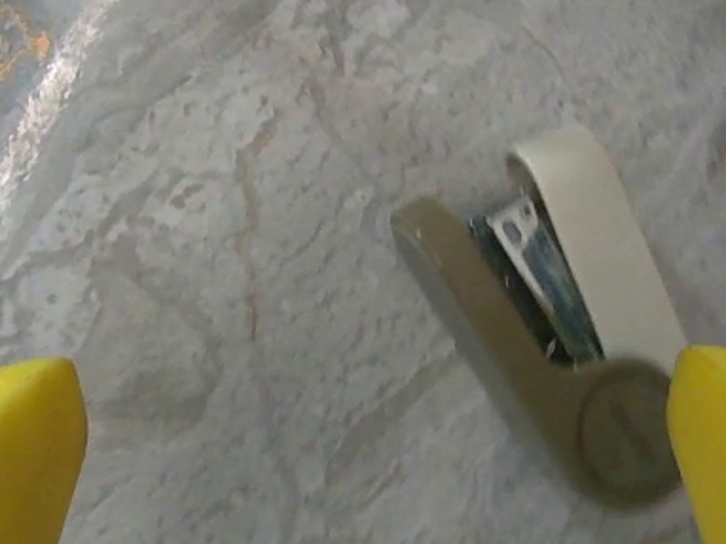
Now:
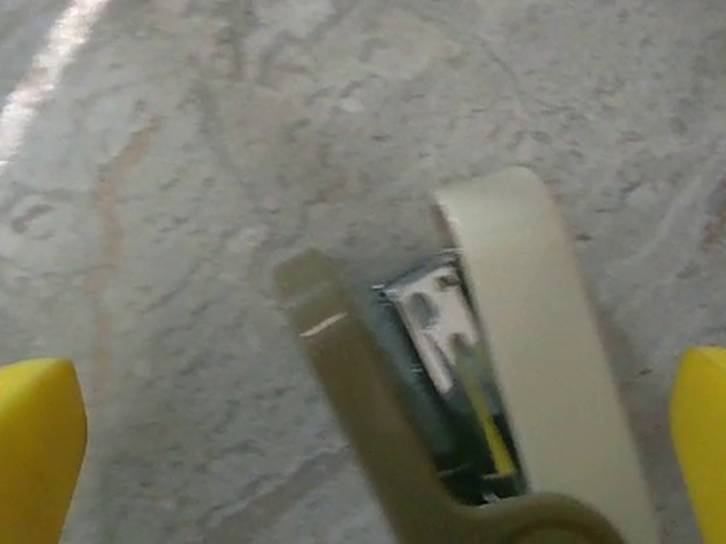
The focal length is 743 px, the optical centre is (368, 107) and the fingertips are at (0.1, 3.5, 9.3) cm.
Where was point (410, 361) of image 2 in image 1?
[505, 274]
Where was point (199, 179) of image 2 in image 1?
[317, 154]
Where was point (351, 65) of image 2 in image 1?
[427, 56]
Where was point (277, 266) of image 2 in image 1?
[395, 213]
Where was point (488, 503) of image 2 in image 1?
[575, 368]
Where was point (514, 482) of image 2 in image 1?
[590, 350]
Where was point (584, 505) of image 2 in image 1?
[643, 358]
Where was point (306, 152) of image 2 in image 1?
[398, 127]
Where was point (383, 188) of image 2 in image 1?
[460, 151]
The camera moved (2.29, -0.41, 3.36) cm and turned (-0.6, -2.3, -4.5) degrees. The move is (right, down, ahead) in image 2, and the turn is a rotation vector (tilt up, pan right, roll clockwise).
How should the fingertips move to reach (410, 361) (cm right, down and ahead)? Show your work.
Match in image 1: (505, 274)
Lens distortion: small
Corrected for the turn = (505, 274) rotated by (0.6, 2.3, 4.5) degrees = (522, 279)
Disparity in x = 522 - 410 = 112 px
Pixels from centre = 522 - 368 = 154 px
Depth = (focal length × move right - pixels from centre × move ahead) / disparity = (743 × 2.29 - 154 × 3.36) / 112 = (1701.47 - 517.44) / 112 = 1184.03 / 112 = 10.6 cm
Right of the camera = (x - centre x) × depth / focal length = (410 - 368) × 10.6 / 743 = 0.6 cm
Down from the camera = (y - centre y) × depth / focal length = (361 - 107) × 10.6 / 743 = 3.6 cm
From the fingertips = (right, down, depth) - fingertips = (0.6, 3.6, 10.6) - (0.1, 3.5, 9.3) = (0.5, 0.1, 1.3) cm
Between the fingers? maybe
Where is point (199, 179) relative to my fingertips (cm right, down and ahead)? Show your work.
Match in image 1: (317, 154)
Lens distortion: small
Corrected for the turn = (317, 154) rotated by (0.6, 2.3, 4.5) degrees = (344, 143)
Disparity in x = 344 - 199 = 145 px
Pixels from centre = 344 - 368 = -24 px
Depth = (focal length × move right - pixels from centre × move ahead) / disparity = (743 × 2.29 - (-24) × 3.36) / 145 = (1701.47 - (-80.64)) / 145 = 1782.11 / 145 = 12.3 cm
Right of the camera = (x - centre x) × depth / focal length = (199 - 368) × 12.3 / 743 = -2.8 cm
Down from the camera = (y - centre y) × depth / focal length = (179 - 107) × 12.3 / 743 = 1.2 cm
From the fingertips = (right, down, depth) - fingertips = (-2.8, 1.2, 12.3) - (0.1, 3.5, 9.3) = (-2.9, -2.3, 3.0) cm
Between the fingers? no
